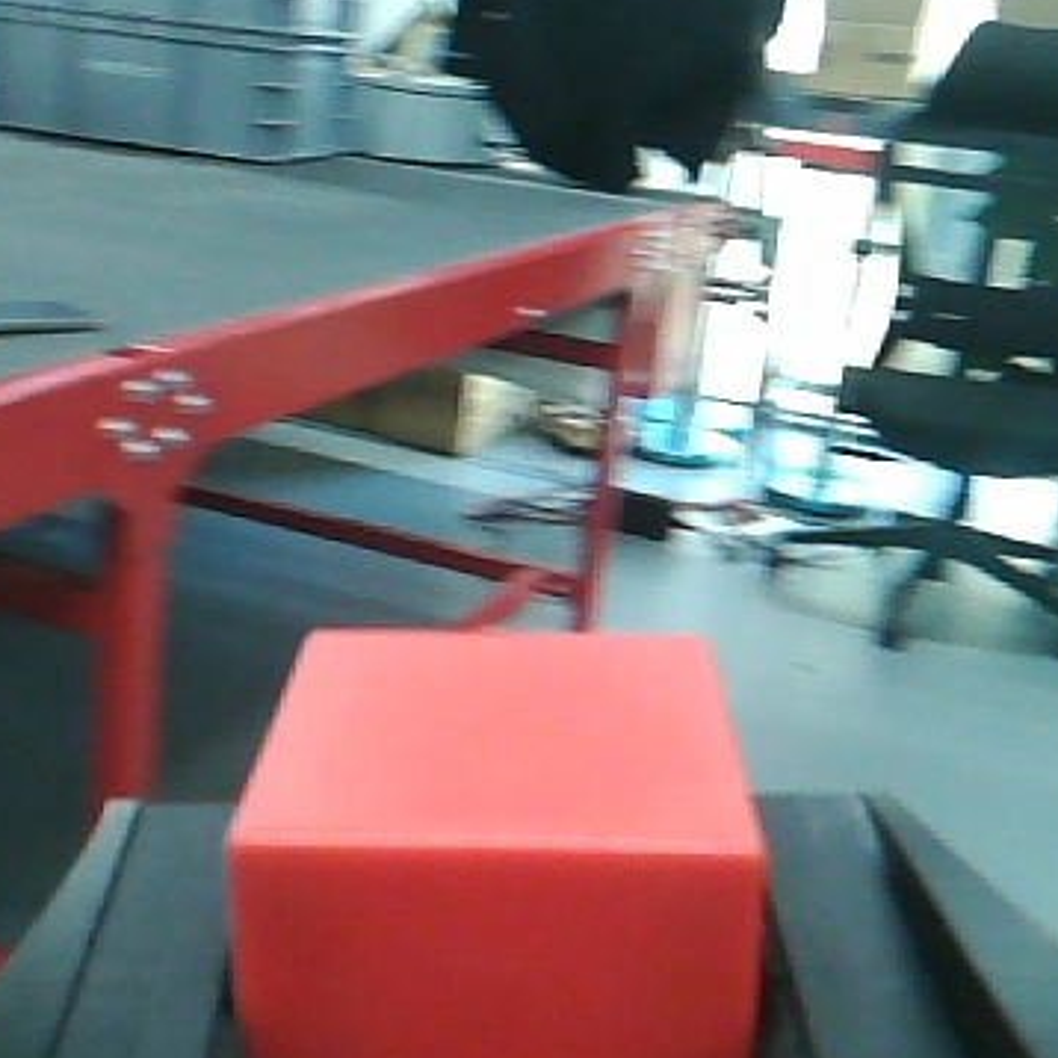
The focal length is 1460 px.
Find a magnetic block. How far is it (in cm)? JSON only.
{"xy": [497, 849], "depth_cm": 9.2}
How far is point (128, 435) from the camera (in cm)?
105.1
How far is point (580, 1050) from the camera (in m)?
0.096
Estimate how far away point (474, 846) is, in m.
0.093
